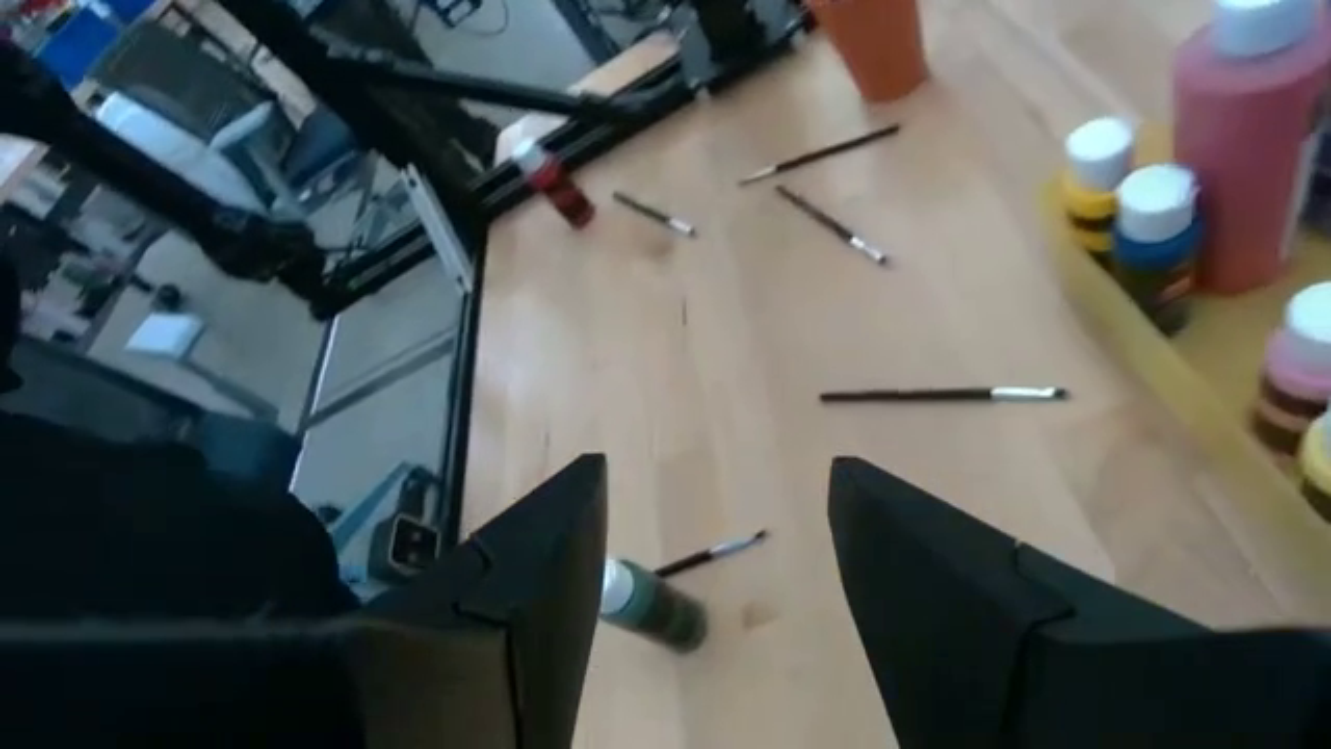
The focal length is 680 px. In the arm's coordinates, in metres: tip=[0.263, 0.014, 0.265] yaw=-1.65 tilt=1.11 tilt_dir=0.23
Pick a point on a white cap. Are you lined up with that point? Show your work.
White cap: at (1157, 190)
Spot straight below the gripper: (1012, 740)
Gap right in the image ≈ 0.130 m
Gap up in the image ≈ 0.186 m
Image right, in the arm's axes = (cos(yaw), sin(yaw)) = (cos(-1.65), sin(-1.65)) = (-0.079, -0.997)
Image up, in the arm's axes = (-sin(yaw), cos(yaw)) = (0.997, -0.079)
Move = gap right * image right + gap up * image up = 0.130 * (-0.079, -0.997) + 0.186 * (0.997, -0.079) = (0.175, -0.144) m
Goal = tip + move = (0.263, 0.014) + (0.175, -0.144) = (0.438, -0.130) m
Length of the move = sqrt(0.175^2 + (-0.144)^2) = 0.227 m
Lined up (within 0.02 m)? 0.227 >= 0.02, so no
